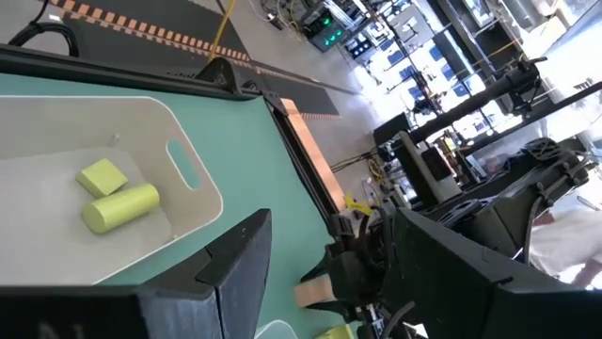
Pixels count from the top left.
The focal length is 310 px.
Query: Say which is more distant from the camera: pixel (517, 185) or pixel (543, 20).
[1] pixel (543, 20)
[2] pixel (517, 185)
Result: 1
Query: does the camera sit more than 140 cm from pixel (311, 179)
[1] No
[2] Yes
Result: 1
Query: Which sits further from the lens, pixel (428, 80) or pixel (56, 283)?
[1] pixel (56, 283)
[2] pixel (428, 80)
Result: 2
